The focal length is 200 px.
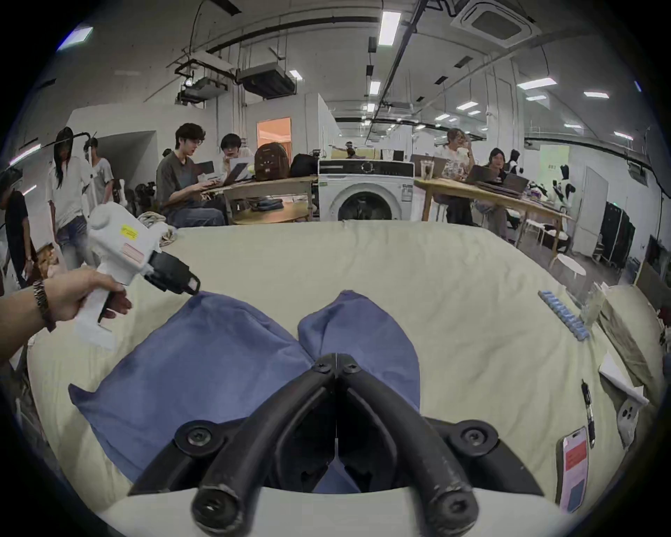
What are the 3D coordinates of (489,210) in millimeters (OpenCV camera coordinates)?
(1638, -620, 1649)

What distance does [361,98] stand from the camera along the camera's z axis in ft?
17.65

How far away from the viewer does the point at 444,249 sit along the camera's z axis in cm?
56.9

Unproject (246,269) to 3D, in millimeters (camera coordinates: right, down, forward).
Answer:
(-231, 2, 481)

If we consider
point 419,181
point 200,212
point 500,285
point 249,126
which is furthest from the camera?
point 249,126

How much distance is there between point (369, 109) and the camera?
5.70m

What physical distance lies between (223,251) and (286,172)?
2.799 ft

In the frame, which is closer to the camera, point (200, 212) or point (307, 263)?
point (307, 263)

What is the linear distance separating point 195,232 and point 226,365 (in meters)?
0.86

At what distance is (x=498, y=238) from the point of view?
0.71 m

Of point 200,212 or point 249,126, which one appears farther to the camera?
point 249,126

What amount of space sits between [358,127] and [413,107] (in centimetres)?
229.9

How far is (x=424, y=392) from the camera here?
0.670 ft

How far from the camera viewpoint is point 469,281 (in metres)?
0.41

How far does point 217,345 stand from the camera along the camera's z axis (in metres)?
0.25

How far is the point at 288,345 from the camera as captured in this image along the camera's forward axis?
0.25m

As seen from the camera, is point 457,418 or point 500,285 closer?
point 457,418

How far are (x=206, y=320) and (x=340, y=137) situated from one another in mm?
7946

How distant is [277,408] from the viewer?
0.199 ft

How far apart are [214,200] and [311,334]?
1.73 m

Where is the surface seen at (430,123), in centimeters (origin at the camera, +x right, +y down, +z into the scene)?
(353.8, -543.7, 558.9)

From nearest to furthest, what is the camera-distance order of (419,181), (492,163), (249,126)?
1. (419,181)
2. (492,163)
3. (249,126)

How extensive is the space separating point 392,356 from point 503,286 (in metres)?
0.39
